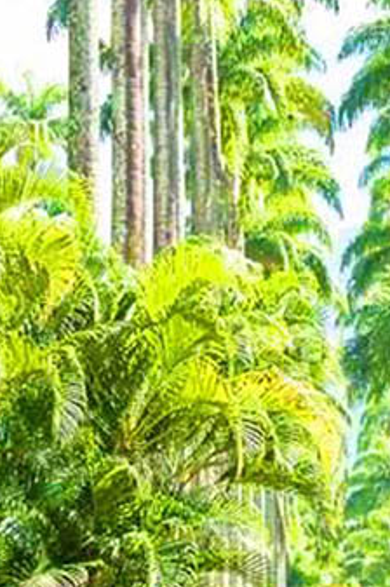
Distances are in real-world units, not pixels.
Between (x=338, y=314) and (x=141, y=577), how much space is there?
151 ft

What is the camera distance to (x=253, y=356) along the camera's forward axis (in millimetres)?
16899

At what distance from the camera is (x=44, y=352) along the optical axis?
14.7 meters

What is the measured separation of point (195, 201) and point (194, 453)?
22930mm

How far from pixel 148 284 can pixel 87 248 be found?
3.24ft

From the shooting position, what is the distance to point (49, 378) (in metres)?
14.8

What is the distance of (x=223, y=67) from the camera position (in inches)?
1764

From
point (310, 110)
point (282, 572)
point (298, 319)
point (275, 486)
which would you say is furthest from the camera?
point (282, 572)

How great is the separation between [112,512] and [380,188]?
128 ft

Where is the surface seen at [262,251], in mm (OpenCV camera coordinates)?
(1687, -1051, 54256)

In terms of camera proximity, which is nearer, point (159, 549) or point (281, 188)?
point (159, 549)

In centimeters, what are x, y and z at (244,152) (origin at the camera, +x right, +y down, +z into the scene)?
(111, -315, 4837)

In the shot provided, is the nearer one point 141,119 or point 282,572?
point 141,119

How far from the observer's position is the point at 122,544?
1521cm

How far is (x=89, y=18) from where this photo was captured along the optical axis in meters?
25.3

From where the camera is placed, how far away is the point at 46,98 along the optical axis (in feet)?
154

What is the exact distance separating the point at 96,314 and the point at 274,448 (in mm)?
1911

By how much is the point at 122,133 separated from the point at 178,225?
23.5ft

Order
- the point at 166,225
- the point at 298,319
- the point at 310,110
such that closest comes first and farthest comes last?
the point at 298,319 < the point at 166,225 < the point at 310,110

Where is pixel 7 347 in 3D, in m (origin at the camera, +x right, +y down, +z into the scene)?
(-1.25, 0.36, 14.50)

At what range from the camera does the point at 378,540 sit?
256 ft

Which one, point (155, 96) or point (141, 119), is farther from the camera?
point (155, 96)

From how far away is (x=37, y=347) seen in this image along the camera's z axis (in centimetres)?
1468
